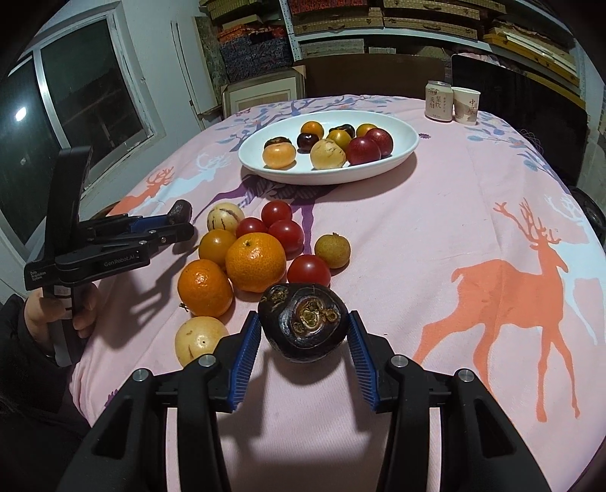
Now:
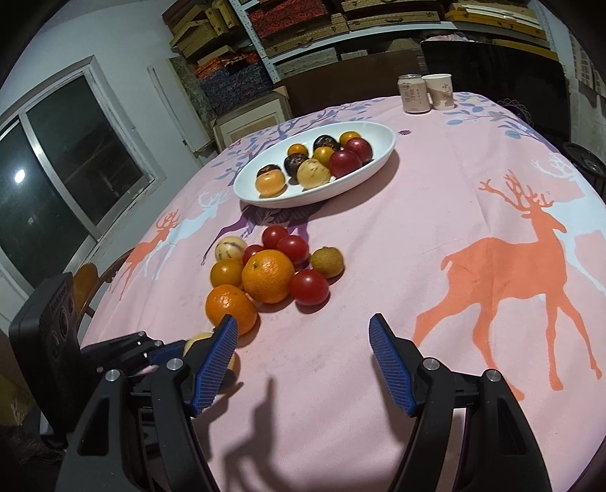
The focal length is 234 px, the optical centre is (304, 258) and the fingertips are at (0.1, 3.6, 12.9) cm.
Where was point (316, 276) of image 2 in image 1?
[318, 264]
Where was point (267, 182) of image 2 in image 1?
[276, 153]
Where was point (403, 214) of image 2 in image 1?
[417, 216]
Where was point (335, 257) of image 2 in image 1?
[341, 249]
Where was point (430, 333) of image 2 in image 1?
[437, 347]
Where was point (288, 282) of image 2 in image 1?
[281, 268]
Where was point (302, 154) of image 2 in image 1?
[314, 135]
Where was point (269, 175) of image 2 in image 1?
[280, 147]
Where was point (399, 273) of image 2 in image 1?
[408, 276]
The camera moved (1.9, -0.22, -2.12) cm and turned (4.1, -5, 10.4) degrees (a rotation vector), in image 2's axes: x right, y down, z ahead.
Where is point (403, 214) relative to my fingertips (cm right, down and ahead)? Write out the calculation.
Match in image 1: (417, 216)
Lens distortion: too large to triangulate
Depth by eye ≈ 21.9 cm
Right of the camera ≈ 10.0 cm
Down from the camera ≈ -4.5 cm
From the fingertips = (right, down, depth) - fingertips = (10.0, -4.5, 21.9) - (0.1, 3.6, 12.9) = (9.9, -8.1, 9.0) cm
Between the fingers? no
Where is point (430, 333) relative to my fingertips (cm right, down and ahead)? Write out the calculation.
Match in image 1: (437, 347)
Lens distortion: too large to triangulate
Depth by eye ≈ 13.2 cm
Right of the camera ≈ 8.3 cm
Down from the camera ≈ 5.0 cm
From the fingertips = (right, down, depth) - fingertips = (8.3, 5.0, 13.2) - (0.1, 3.6, 12.9) = (8.2, 1.4, 0.3) cm
Between the fingers? no
